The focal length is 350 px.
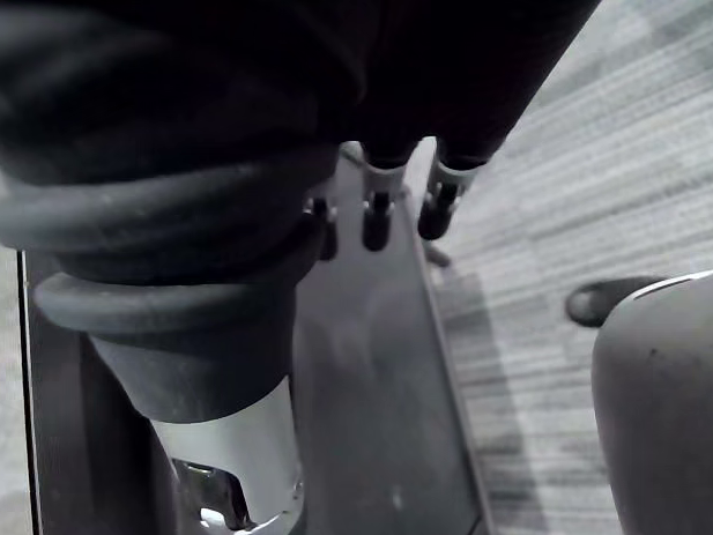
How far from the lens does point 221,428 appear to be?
6.6 cm

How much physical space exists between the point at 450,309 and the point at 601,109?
395mm

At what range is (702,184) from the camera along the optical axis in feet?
1.590

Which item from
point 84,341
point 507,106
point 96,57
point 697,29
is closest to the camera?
point 96,57

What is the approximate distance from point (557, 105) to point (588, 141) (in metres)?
0.083

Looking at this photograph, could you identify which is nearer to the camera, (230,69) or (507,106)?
(230,69)

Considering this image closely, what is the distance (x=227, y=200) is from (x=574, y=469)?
67.9 centimetres

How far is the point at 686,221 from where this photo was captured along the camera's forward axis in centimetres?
49.0

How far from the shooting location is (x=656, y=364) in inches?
6.20

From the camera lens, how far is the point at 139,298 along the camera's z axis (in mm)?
54

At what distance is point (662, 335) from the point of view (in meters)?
0.161

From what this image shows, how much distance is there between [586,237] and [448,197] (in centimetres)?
50.3

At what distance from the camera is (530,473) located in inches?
22.28

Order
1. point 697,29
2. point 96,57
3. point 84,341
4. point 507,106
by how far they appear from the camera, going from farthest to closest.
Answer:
1. point 697,29
2. point 84,341
3. point 507,106
4. point 96,57

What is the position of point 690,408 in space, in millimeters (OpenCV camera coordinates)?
(136, 57, 142)

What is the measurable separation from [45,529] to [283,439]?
0.334ft

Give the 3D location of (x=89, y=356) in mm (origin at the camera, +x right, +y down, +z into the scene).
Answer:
(-105, 35, 135)

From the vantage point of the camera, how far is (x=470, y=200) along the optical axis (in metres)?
0.669

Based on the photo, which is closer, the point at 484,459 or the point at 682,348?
the point at 682,348

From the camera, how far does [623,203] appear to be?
53.3cm

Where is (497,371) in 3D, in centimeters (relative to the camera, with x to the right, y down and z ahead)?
(24.6, 18.2, 61.3)

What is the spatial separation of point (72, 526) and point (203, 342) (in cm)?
11.7

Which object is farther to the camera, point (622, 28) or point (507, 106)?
point (622, 28)
